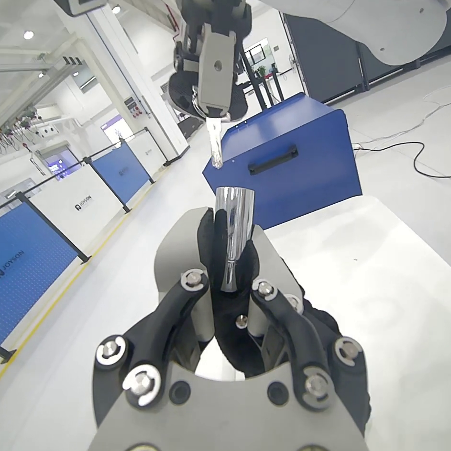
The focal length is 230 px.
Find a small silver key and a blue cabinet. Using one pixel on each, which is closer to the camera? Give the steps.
Small silver key: pixel (215, 144), depth ≈ 16.6 cm
Blue cabinet: pixel (288, 166), depth ≈ 64.4 cm
Depths: 16.6 < 64.4
Answer: small silver key
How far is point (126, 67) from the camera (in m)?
4.472
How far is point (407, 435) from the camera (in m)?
0.224
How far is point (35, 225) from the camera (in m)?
2.758
